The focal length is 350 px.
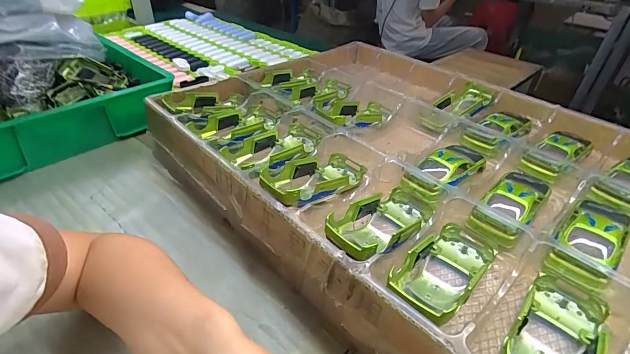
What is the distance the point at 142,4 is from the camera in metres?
1.06

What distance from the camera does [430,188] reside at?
1.264 ft

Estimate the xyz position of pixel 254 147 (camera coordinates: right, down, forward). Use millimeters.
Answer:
(-78, -38, 448)

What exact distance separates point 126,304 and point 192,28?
3.241 ft

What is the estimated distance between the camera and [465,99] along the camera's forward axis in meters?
0.59

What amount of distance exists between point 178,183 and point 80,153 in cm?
18.9

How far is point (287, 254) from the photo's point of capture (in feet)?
1.09

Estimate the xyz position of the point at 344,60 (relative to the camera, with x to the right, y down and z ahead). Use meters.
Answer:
(0.063, -0.251, 0.758)

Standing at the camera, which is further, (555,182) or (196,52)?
(196,52)

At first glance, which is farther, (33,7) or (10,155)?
(33,7)

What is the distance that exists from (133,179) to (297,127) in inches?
9.55

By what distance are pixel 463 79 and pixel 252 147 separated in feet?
1.27

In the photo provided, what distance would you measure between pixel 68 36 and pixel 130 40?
36.2cm

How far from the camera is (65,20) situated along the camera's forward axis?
64.2cm

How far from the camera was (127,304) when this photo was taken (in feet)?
0.77

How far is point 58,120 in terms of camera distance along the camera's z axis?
0.50 meters

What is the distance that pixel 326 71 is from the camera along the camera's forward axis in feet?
1.97

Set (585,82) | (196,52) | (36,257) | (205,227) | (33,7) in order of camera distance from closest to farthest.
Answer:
(36,257) → (205,227) → (33,7) → (196,52) → (585,82)

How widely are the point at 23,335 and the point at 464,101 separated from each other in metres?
0.64

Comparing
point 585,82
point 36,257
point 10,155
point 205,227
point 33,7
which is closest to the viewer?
point 36,257

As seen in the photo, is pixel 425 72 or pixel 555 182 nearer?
pixel 555 182

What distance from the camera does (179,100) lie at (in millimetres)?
519

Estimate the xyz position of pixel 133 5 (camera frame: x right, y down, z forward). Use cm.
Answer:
(-56.3, -52.9, 108.7)
